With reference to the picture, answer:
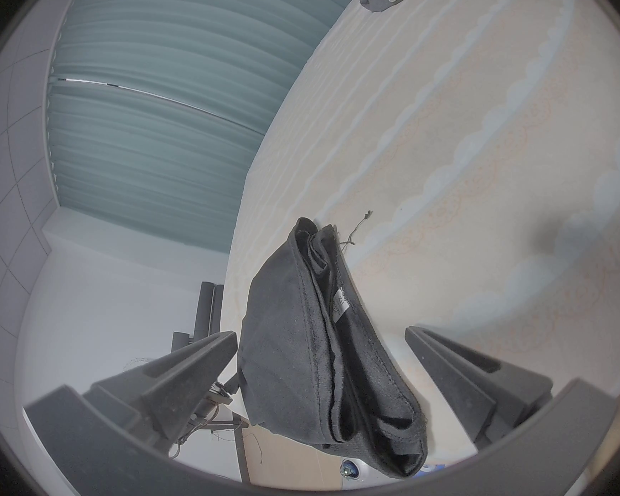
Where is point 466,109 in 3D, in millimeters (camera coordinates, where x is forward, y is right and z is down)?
(77, 102, -89)

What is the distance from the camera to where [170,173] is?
1423mm

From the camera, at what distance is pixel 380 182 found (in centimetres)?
13.7

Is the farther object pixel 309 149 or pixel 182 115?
pixel 182 115

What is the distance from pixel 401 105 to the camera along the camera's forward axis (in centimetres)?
12.9

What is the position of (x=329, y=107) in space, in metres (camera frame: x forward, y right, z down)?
(0.272, 0.033, -0.244)

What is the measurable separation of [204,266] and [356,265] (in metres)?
2.444

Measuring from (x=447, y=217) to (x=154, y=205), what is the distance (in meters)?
2.383

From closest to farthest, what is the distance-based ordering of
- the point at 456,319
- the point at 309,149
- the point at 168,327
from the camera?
the point at 456,319
the point at 309,149
the point at 168,327

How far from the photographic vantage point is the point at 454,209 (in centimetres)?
8.3

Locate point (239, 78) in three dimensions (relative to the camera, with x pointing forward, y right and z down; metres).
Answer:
(0.983, -0.519, -1.215)

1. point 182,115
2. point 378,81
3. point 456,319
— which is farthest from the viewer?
point 182,115

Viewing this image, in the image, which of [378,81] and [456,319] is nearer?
[456,319]

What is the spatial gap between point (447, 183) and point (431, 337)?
0.278 feet

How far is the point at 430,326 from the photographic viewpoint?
0.264 feet

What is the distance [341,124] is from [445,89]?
149 mm

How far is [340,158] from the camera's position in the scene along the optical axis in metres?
0.200

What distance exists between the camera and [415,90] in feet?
0.382

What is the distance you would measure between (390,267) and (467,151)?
8.6 cm

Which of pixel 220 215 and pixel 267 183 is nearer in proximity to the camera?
pixel 267 183

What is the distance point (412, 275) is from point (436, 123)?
10.8cm

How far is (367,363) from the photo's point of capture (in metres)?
0.104

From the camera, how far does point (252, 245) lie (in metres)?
0.480
